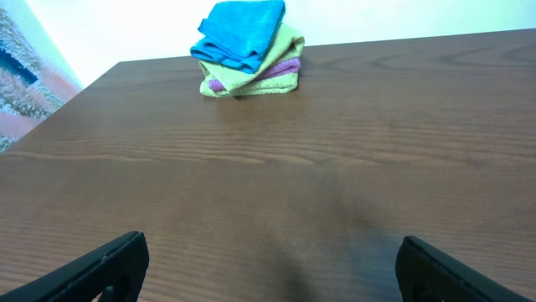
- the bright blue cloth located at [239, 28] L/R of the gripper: left
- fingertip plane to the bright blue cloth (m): 0.401
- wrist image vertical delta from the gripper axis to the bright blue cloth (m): up by 0.058
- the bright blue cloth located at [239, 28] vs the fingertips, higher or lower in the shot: higher
